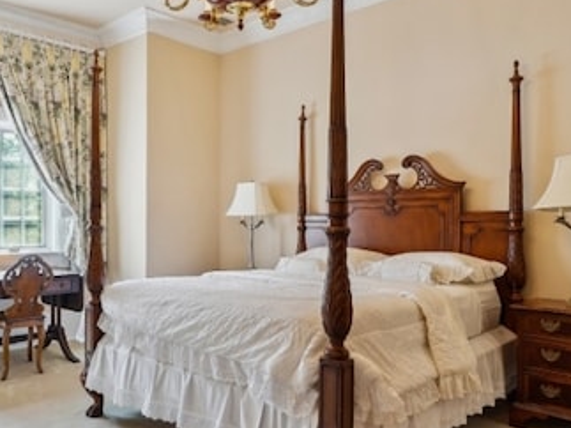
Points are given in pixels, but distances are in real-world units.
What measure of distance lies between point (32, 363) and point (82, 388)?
809mm

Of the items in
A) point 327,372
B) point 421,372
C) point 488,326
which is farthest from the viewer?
point 488,326

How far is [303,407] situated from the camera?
7.19 feet

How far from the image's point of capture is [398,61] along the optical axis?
14.6 ft

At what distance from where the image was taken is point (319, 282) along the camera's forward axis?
11.5 feet

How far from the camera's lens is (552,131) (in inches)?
151

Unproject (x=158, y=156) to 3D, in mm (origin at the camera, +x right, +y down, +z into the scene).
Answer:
(-1184, -532, 5004)

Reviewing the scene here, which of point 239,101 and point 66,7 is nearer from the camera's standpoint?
point 66,7

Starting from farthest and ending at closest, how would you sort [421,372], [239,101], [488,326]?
[239,101] → [488,326] → [421,372]

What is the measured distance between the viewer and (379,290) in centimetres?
301

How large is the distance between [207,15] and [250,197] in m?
2.61

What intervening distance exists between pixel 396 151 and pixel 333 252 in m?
2.44

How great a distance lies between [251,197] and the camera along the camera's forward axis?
4.97 metres

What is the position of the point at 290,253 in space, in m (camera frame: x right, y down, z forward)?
(0.02, 0.36, 5.10)

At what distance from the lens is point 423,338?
278 centimetres

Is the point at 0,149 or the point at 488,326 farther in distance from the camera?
the point at 0,149

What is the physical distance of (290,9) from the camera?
16.3 feet

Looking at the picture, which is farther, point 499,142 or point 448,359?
point 499,142

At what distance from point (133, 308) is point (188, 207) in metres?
2.42

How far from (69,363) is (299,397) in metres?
2.81

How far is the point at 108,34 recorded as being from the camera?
519 centimetres

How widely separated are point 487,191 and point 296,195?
1600 millimetres

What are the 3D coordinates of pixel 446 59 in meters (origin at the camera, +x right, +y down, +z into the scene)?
(1.11, -1.10, 4.24)
